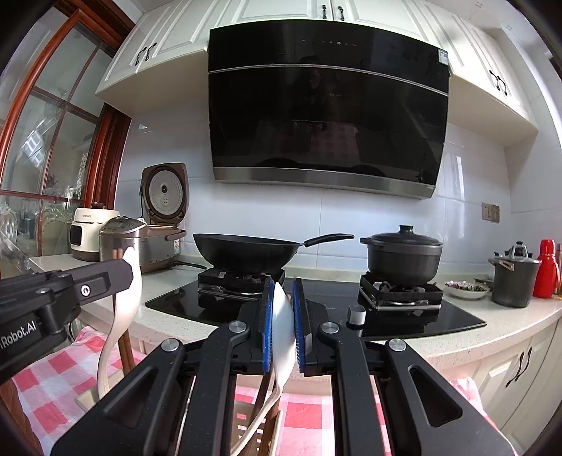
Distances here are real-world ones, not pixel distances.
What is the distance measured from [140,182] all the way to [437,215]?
4.942 feet

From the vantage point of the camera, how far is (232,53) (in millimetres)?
555

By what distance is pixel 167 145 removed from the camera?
95.0cm

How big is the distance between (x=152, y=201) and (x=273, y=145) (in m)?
0.60

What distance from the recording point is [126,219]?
592 millimetres

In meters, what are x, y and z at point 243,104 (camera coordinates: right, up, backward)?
(-0.136, 0.448, -0.659)

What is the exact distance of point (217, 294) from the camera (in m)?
0.52

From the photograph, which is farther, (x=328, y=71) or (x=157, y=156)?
(x=157, y=156)

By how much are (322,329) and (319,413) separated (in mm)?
303

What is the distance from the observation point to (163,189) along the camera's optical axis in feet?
2.73

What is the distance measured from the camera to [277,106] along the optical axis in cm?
65.3

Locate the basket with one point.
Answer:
(245,421)

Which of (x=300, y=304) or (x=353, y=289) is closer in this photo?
(x=300, y=304)

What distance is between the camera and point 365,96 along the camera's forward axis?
1.935ft

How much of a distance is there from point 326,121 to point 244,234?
21.65 inches

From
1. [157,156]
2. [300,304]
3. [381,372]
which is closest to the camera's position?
[381,372]

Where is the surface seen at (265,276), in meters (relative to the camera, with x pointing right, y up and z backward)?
(-0.044, -0.113, -0.545)

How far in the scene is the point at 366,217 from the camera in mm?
848
